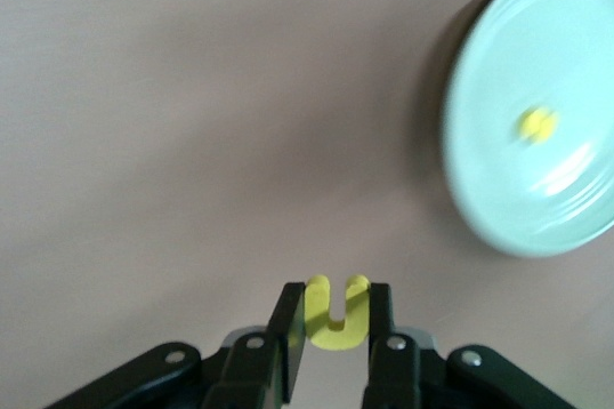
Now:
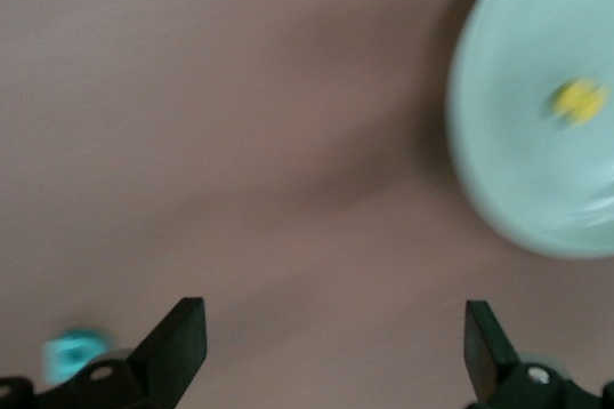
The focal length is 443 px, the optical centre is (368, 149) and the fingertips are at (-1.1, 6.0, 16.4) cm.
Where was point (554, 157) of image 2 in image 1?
[521, 173]
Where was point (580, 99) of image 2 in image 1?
[539, 123]
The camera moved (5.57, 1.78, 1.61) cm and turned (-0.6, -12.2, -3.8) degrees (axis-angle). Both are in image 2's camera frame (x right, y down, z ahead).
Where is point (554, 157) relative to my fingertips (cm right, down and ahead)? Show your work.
Same point in image 1: (521, 173)
Lens distortion: small
Corrected for the turn = (521, 173) rotated by (0.6, 12.2, 3.8) degrees = (635, 185)
Parallax in x = 635 - 554 = 81 px
Pixels from centre = 635 - 368 = 267 px
Depth = (focal length * move right - pixels from centre * move ahead) / parallax = (443 * 5.57 - 267 * 1.61) / 81 = (2467.51 - 429.87) / 81 = 2037.64 / 81 = 25.2 cm
Right of the camera = (x - centre x) * depth / focal length = (554 - 368) * 25.2 / 443 = 10.6 cm
Down from the camera = (y - centre y) * depth / focal length = (157 - 149) * 25.2 / 443 = 0.5 cm
Offset = (right, down, depth) - fingertips = (10.6, 0.5, 25.2) - (-1.1, 6.0, 16.4) = (11.7, -5.5, 8.8) cm
Between the fingers? no
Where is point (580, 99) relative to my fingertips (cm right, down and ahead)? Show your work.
Same point in image 1: (539, 123)
Lens distortion: small
Corrected for the turn = (539, 123) rotated by (0.6, 12.2, 3.8) degrees = (661, 131)
Parallax in x = 661 - 580 = 81 px
Pixels from centre = 661 - 368 = 293 px
Depth = (focal length * move right - pixels from centre * move ahead) / parallax = (443 * 5.57 - 293 * 1.61) / 81 = (2467.51 - 471.73) / 81 = 1995.78 / 81 = 24.6 cm
Right of the camera = (x - centre x) * depth / focal length = (580 - 368) * 24.6 / 443 = 11.8 cm
Down from the camera = (y - centre y) * depth / focal length = (99 - 149) * 24.6 / 443 = -2.8 cm
Offset = (right, down, depth) - fingertips = (11.8, -2.8, 24.6) - (-1.1, 6.0, 16.4) = (12.9, -8.8, 8.2) cm
Between the fingers? no
